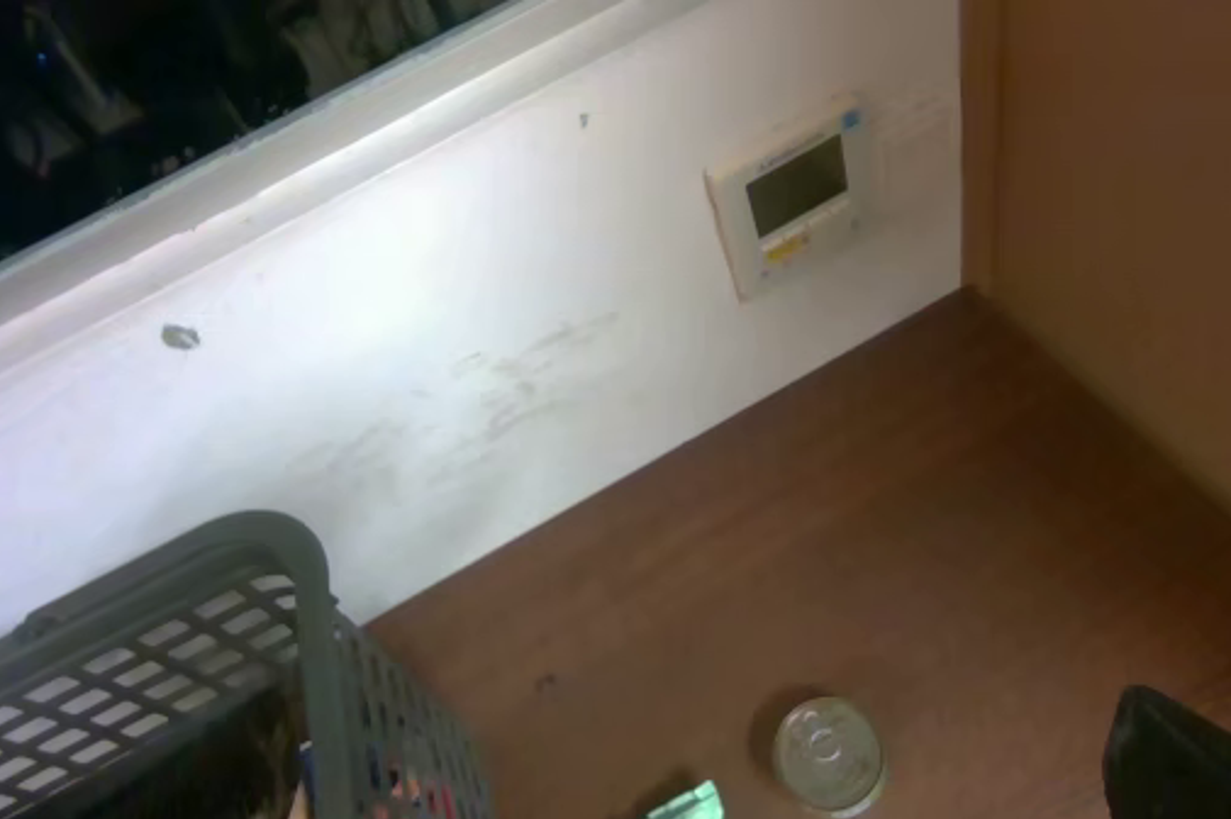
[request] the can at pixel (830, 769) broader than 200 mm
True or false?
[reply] false
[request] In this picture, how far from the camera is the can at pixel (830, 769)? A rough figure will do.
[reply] 53 cm
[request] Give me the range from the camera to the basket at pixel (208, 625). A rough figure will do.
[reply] 48 cm
